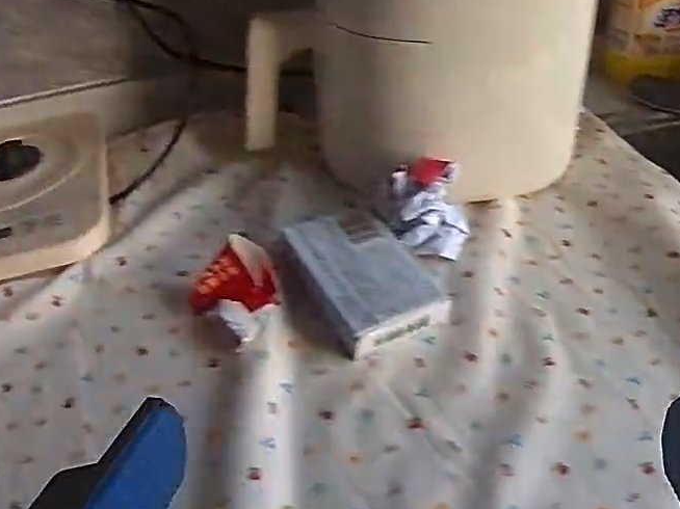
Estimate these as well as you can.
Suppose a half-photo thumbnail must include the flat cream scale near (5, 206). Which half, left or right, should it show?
left
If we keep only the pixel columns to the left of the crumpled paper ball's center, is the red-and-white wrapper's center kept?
yes
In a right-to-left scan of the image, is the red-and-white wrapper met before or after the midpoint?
after
